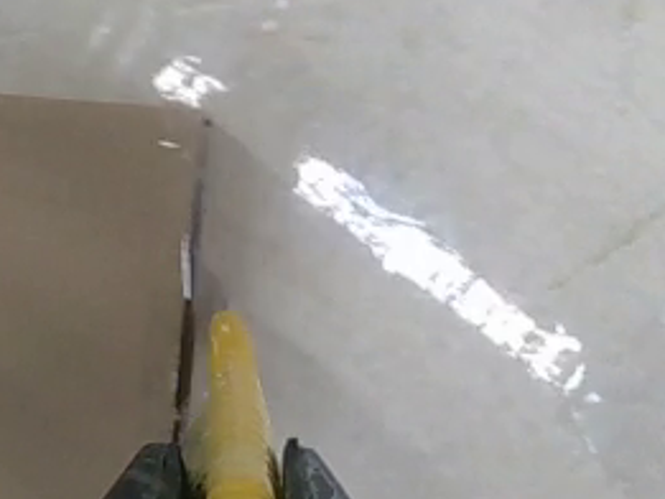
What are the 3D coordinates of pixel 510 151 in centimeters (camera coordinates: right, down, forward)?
(3.8, -2.1, 22.6)

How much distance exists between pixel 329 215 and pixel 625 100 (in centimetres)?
6.9

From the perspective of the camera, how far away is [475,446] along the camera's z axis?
0.232m

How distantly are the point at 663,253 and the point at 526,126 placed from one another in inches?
1.68

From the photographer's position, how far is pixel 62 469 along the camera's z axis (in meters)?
0.195

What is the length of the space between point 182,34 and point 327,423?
0.301ft

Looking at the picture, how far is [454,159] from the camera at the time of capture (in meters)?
0.225

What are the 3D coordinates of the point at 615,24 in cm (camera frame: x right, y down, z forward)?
(6.0, -4.8, 22.6)

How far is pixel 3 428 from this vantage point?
0.192 metres

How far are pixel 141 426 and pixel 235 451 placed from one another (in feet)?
0.238

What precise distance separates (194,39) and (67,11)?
0.028 metres

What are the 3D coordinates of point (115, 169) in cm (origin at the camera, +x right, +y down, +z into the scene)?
(-4.2, -1.5, 19.1)

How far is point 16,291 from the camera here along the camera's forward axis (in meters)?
0.189

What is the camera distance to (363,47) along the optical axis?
221 mm

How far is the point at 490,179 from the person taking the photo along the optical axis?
0.226 metres

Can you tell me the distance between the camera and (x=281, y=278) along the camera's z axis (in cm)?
22.4

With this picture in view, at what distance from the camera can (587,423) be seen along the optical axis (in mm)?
234
